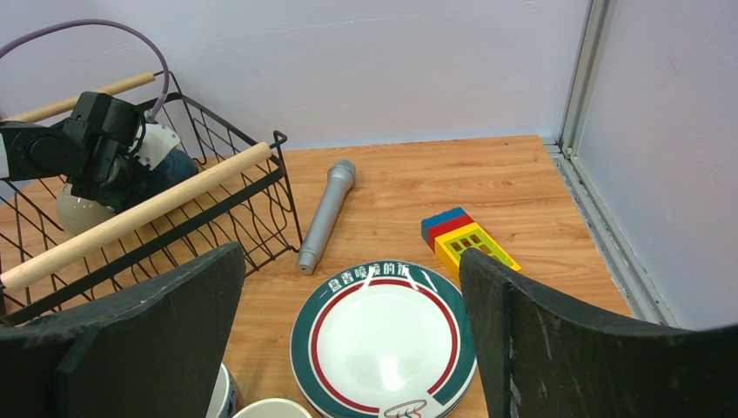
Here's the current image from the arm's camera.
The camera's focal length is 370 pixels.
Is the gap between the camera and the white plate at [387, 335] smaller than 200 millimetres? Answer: No.
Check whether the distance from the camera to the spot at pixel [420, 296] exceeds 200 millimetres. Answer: Yes.
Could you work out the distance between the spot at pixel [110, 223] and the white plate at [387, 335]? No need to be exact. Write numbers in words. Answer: Two hundred ninety-seven millimetres.
